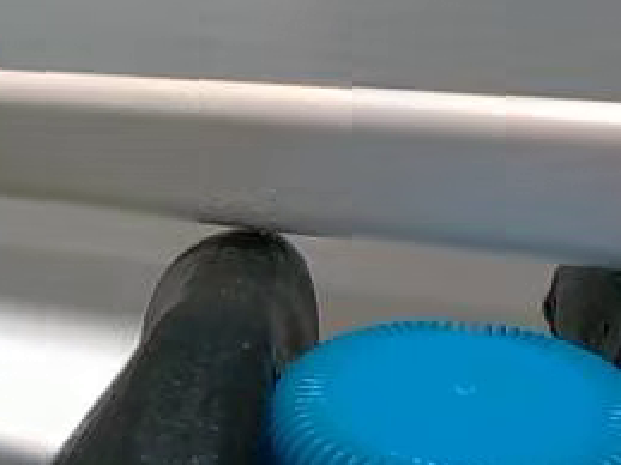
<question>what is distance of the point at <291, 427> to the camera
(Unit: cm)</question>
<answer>6.8 centimetres</answer>
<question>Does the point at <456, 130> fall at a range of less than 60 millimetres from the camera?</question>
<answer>no</answer>
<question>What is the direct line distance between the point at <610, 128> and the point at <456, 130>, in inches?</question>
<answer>0.5 inches</answer>
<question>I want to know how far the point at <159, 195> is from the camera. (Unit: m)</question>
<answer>0.095 metres</answer>
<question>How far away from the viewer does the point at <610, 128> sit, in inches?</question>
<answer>2.9 inches</answer>
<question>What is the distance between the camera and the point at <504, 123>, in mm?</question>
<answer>76 millimetres</answer>
